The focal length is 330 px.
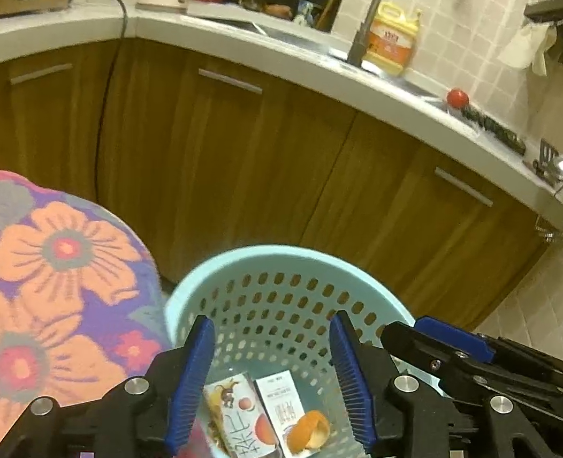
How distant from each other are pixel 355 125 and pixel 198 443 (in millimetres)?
559

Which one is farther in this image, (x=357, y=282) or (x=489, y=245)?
(x=489, y=245)

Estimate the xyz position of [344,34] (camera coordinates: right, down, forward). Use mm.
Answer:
(218, -662, 965)

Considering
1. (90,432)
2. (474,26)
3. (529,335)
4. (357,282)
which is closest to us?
(90,432)

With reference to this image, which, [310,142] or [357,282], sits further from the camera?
[310,142]

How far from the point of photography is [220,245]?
827mm

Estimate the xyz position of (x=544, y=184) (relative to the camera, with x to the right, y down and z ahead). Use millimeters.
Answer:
(555, -101, 529)

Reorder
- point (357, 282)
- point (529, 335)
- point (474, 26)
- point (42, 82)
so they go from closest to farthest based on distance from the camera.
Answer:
point (357, 282)
point (42, 82)
point (529, 335)
point (474, 26)

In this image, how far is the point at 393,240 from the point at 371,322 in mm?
345

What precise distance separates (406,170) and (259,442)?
0.52 m

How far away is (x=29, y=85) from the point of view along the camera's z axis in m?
0.41

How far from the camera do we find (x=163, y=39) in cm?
57.7

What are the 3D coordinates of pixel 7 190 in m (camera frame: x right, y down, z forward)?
(-0.236, -0.036, 0.210)

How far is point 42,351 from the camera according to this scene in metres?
0.14

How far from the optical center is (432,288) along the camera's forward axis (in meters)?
0.70

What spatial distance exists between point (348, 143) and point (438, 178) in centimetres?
18.7

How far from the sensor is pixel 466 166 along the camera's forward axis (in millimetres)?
540

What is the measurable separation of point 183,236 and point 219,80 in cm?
42.5

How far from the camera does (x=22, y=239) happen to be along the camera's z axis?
186 millimetres

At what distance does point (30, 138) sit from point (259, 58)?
461 mm

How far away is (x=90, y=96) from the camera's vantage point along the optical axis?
0.57 m

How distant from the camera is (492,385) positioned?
9.7cm

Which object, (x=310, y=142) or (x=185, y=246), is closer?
(x=310, y=142)
